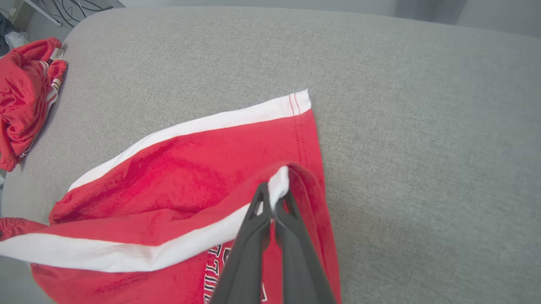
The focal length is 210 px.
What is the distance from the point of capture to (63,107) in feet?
1.054

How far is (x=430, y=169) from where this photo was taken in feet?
0.500

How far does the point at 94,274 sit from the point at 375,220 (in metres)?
0.250

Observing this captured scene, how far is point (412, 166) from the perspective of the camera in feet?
0.514

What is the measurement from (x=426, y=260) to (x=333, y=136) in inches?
4.46

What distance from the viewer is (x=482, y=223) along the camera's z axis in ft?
0.435

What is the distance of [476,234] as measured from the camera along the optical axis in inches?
5.19

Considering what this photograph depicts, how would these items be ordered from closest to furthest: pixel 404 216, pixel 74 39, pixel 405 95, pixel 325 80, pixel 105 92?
pixel 404 216 → pixel 405 95 → pixel 325 80 → pixel 105 92 → pixel 74 39

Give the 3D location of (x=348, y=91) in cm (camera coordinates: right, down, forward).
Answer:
(7.3, -7.1, 19.4)

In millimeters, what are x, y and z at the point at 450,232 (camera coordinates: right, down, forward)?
(122, 44, 137)

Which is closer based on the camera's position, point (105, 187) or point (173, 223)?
point (173, 223)

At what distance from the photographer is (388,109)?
0.580 feet

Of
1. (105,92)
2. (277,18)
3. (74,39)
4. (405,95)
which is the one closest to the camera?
(405,95)

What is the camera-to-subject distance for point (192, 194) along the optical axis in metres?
0.193

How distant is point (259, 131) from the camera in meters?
0.197

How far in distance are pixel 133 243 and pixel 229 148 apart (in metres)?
0.118

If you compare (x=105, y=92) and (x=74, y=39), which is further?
(x=74, y=39)

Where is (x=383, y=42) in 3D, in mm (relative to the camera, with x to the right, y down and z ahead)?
(109, -121, 198)

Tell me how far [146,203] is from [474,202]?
0.266 meters

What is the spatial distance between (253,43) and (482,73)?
0.218 m

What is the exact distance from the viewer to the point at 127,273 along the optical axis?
17.9cm
